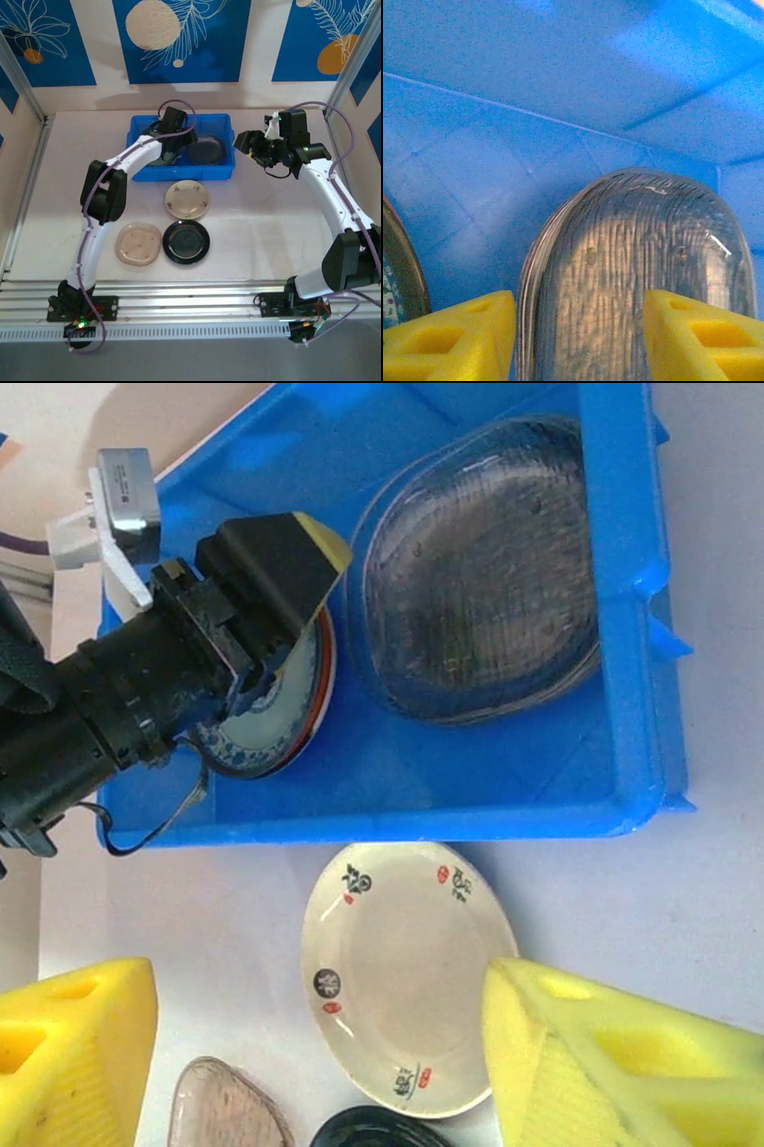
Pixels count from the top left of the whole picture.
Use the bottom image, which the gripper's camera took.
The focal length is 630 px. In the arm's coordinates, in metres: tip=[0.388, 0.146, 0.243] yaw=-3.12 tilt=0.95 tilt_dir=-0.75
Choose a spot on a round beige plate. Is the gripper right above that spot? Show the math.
Round beige plate: at (406, 932)
Spot straight below the gripper: (712, 904)
Offset right in the picture: about -0.154 m
Offset up in the picture: about -0.025 m
Picture right, in the arm's axes = (cos(yaw), sin(yaw)) = (cos(-3.12), sin(-3.12)) = (-1.000, -0.022)
Picture up, in the arm's axes = (-sin(yaw), cos(yaw)) = (0.022, -1.000)
Move = offset right * picture right + offset up * picture up = -0.154 * (-1.000, -0.022) + (-0.025) * (0.022, -1.000) = (0.153, 0.028) m
Goal = tip + move = (0.388, 0.146) + (0.153, 0.028) = (0.541, 0.174) m
Distance to move = sqrt(0.153^2 + 0.028^2) = 0.156 m
Lined up (within 0.02 m)? 0.156 >= 0.02, so no
